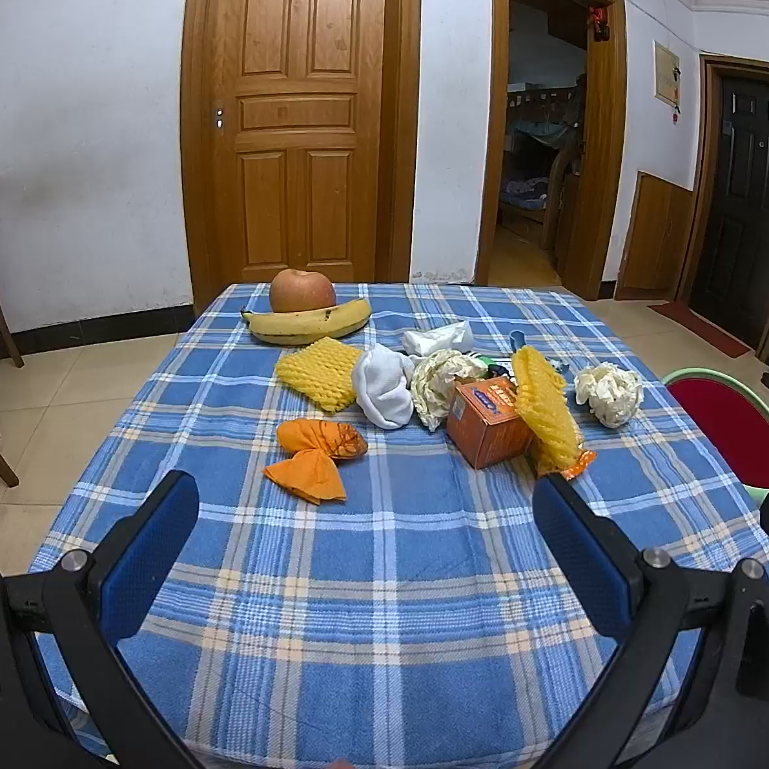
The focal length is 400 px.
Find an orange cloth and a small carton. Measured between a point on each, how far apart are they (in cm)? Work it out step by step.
Orange cloth: at (310, 476), depth ≈ 24.0 cm
Small carton: at (486, 429), depth ≈ 24.5 cm
Difference in the image plane ≈ 11.6 cm
Depth difference = 24.5 - 24.0 = 0.5 cm
Total distance = √(difference in the image plane² + depth difference²) = √(11.6² + 0.5²) = 11.6 cm
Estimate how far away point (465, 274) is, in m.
1.903
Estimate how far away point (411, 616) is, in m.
0.171
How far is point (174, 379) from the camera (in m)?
0.352
